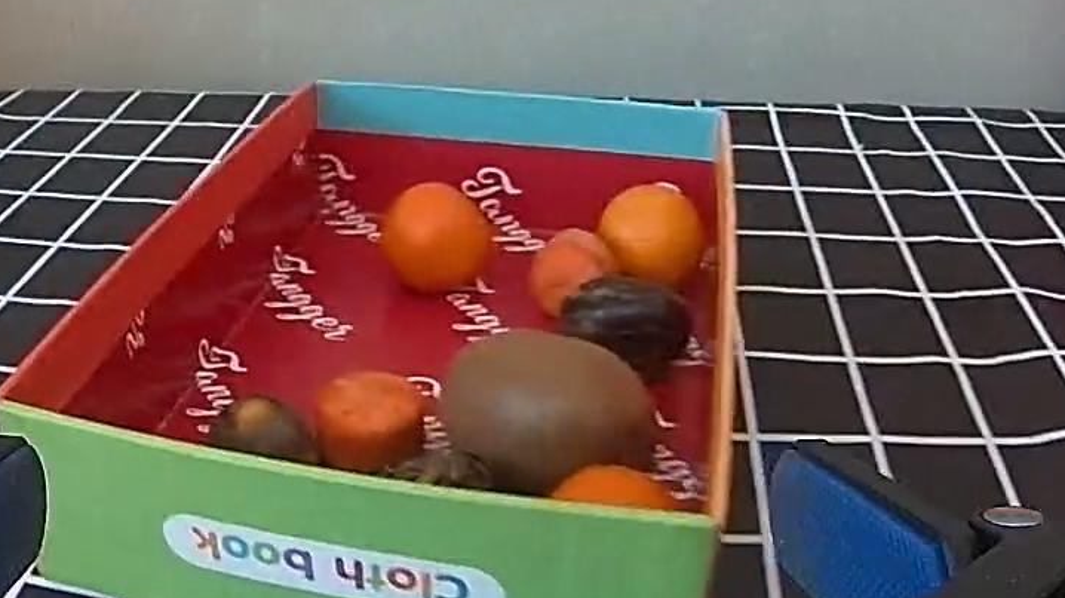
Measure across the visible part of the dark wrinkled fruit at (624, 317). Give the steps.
Actual size ≈ 3.8 cm
Opposite edges: (577, 291), (683, 351)
Apparent size = √((683 - 577)² + (351 - 291)²) = 122 px
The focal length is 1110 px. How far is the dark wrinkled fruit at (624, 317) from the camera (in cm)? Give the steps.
Distance = focal length · actual size / apparent size = 1110 · 3.8 / 122 = 34.6 cm
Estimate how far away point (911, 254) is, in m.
0.420
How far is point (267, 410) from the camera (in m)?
0.292
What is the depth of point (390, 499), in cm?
21.6
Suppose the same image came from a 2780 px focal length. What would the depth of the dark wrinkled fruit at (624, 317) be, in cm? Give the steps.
Distance = focal length · actual size / apparent size = 2780 · 3.8 / 122 = 86.6 cm
